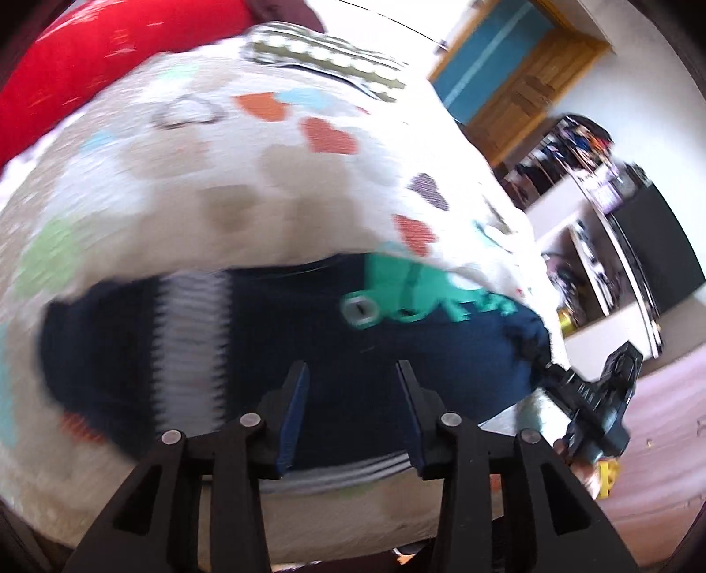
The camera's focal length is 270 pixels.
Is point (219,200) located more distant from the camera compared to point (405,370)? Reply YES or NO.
YES
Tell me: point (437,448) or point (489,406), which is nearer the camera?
point (437,448)
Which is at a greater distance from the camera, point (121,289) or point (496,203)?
point (496,203)
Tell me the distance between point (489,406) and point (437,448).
approx. 20.4 cm
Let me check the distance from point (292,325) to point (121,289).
approx. 12.6 cm
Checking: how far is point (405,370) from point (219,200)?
approx. 22.1 cm
